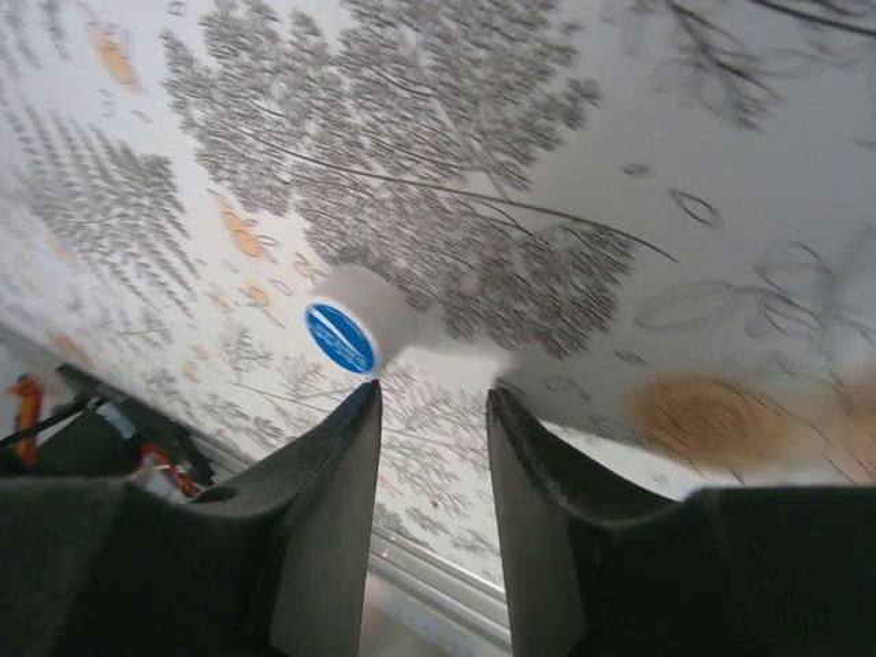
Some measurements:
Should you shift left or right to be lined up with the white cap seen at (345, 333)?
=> Left
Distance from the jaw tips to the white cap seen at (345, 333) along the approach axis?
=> 9 millimetres
